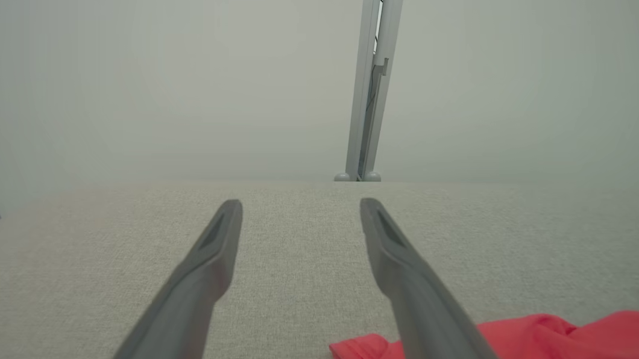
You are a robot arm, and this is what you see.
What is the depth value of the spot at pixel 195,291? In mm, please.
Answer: 67 millimeters
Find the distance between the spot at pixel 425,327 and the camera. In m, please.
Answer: 0.063 meters
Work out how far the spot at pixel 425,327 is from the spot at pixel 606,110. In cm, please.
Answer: 90.4 centimeters
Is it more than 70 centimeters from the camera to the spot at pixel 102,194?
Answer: No
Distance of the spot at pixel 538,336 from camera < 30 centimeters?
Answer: Yes
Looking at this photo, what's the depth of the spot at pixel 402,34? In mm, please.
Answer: 600 millimeters
